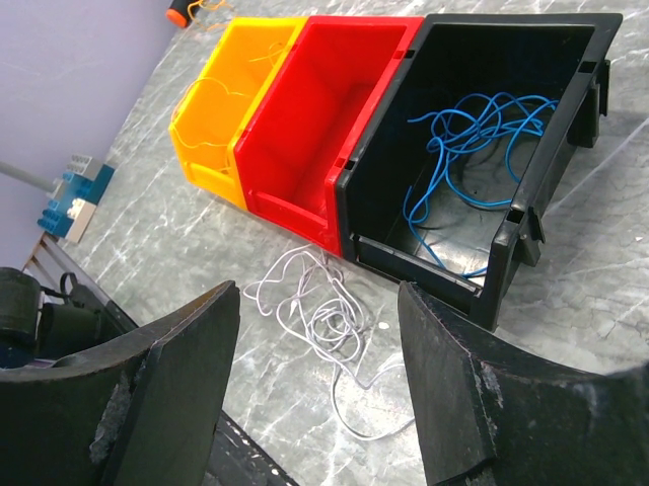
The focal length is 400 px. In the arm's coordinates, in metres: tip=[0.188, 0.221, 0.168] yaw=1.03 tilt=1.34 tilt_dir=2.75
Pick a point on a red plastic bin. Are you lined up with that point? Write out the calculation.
Red plastic bin: pixel (294, 149)
Spot straight below the gripper: (451, 349)
Error right in the picture ≈ -0.118 m
Error up in the picture ≈ 0.192 m
Picture right, in the arm's axes = (cos(yaw), sin(yaw)) = (cos(1.03), sin(1.03)) = (0.515, 0.857)
Picture up, in the arm's axes = (-sin(yaw), cos(yaw)) = (-0.857, 0.515)
Move = error right × picture right + error up × picture up = -0.118 × (0.515, 0.857) + 0.192 × (-0.857, 0.515) = (-0.225, -0.002) m
Target = tip + move = (0.188, 0.221) + (-0.225, -0.002) = (-0.037, 0.219) m
Distance to move = √((-0.225)² + (-0.002)²) = 0.225 m
Lined up (within 0.02 m)? 0.225 ≥ 0.02, so no
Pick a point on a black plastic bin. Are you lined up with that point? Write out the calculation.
Black plastic bin: pixel (549, 56)
Spot straight below the gripper: (451, 349)
Error right in the picture ≈ 0.099 m
Error up in the picture ≈ 0.162 m
Picture right, in the arm's axes = (cos(yaw), sin(yaw)) = (cos(1.03), sin(1.03)) = (0.515, 0.857)
Picture up, in the arm's axes = (-sin(yaw), cos(yaw)) = (-0.857, 0.515)
Move = error right × picture right + error up × picture up = 0.099 × (0.515, 0.857) + 0.162 × (-0.857, 0.515) = (-0.088, 0.168) m
Target = tip + move = (0.188, 0.221) + (-0.088, 0.168) = (0.100, 0.389) m
Distance to move = √((-0.088)² + 0.168²) = 0.190 m
Lined up (within 0.02 m)? 0.190 ≥ 0.02, so no
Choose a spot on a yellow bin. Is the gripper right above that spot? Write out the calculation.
Yellow bin: pixel (210, 118)
Spot straight below the gripper: (451, 349)
Error right in the picture ≈ -0.212 m
Error up in the picture ≈ 0.253 m
Picture right, in the arm's axes = (cos(yaw), sin(yaw)) = (cos(1.03), sin(1.03)) = (0.515, 0.857)
Picture up, in the arm's axes = (-sin(yaw), cos(yaw)) = (-0.857, 0.515)
Move = error right × picture right + error up × picture up = -0.212 × (0.515, 0.857) + 0.253 × (-0.857, 0.515) = (-0.326, -0.051) m
Target = tip + move = (0.188, 0.221) + (-0.326, -0.051) = (-0.138, 0.170) m
Distance to move = √((-0.326)² + (-0.051)²) = 0.330 m
Lined up (within 0.02 m)? 0.330 ≥ 0.02, so no
